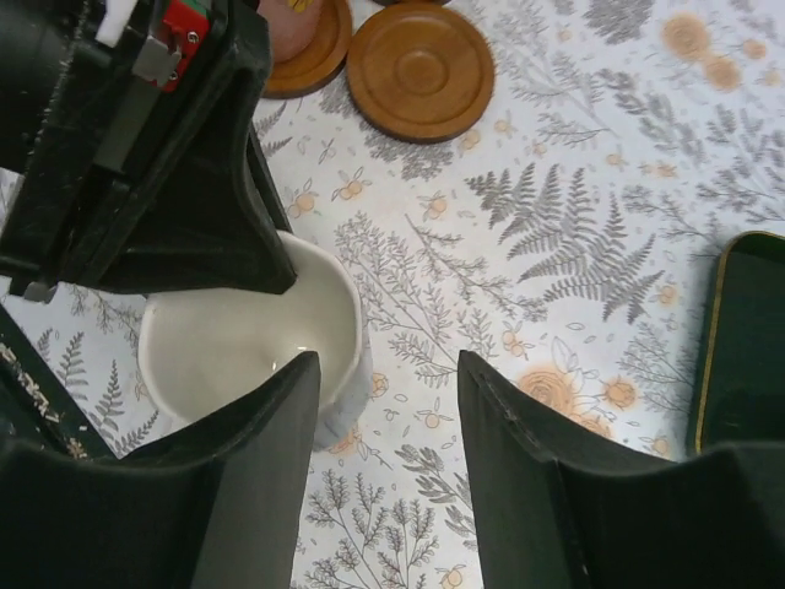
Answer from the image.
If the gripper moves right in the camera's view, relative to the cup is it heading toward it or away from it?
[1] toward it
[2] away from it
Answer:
[2]
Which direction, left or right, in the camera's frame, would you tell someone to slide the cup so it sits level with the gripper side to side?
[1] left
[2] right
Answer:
[2]
